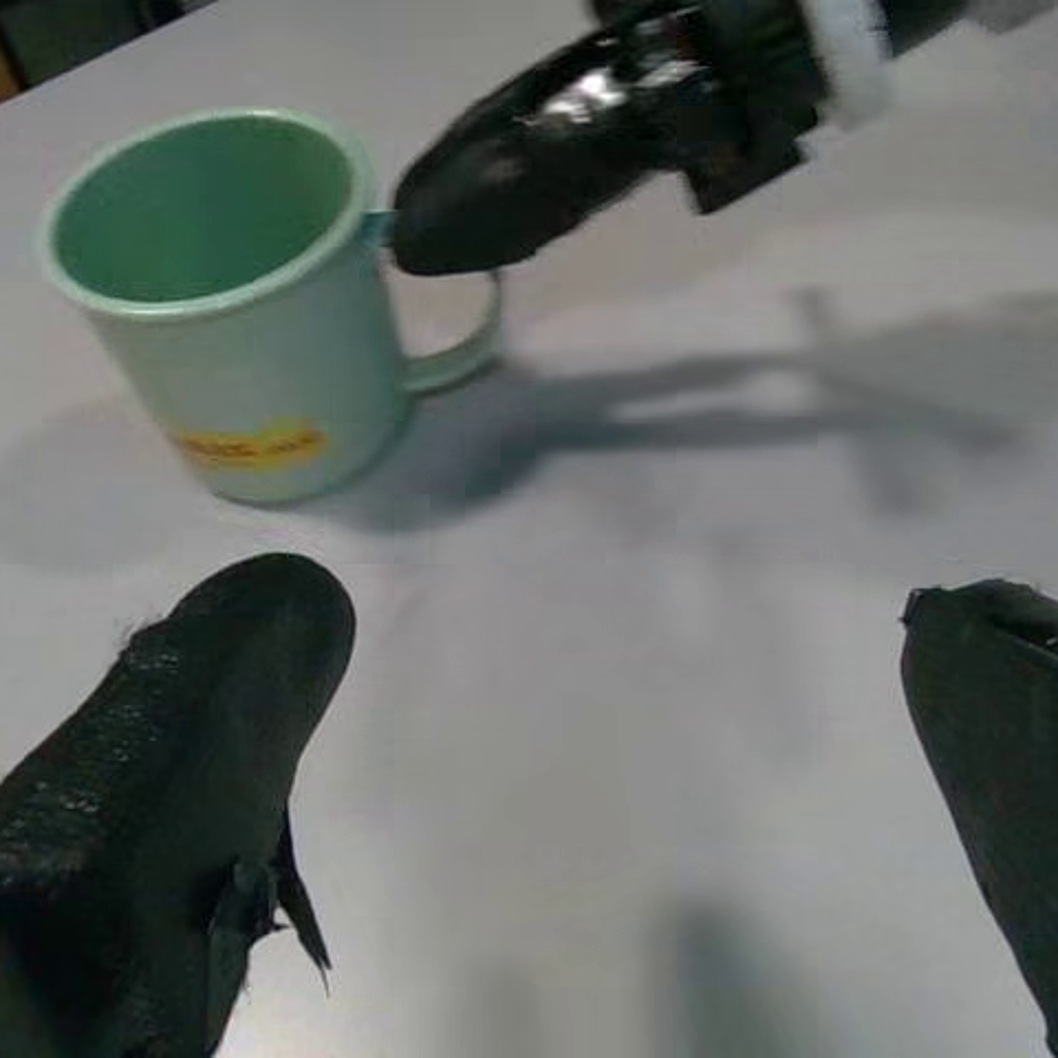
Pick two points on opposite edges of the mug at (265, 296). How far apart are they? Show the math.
Real size ≈ 11.1 cm
Opposite edges: (126, 142), (393, 438)
Apparent size = √((393 - 126)² + (438 - 142)²) = 399 px
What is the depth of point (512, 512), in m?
0.26
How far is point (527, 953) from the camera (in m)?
0.18
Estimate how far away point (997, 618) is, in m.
0.09
